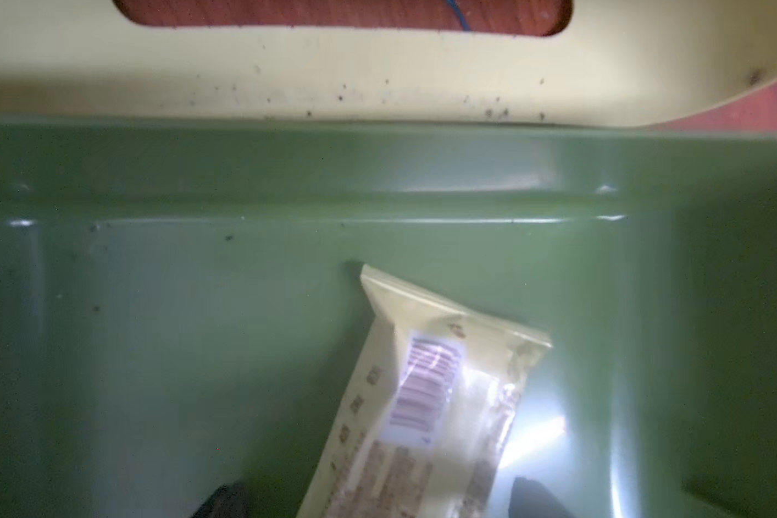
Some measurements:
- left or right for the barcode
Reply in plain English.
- That's right.
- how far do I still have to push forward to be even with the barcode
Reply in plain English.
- It's 1.5 centimeters.
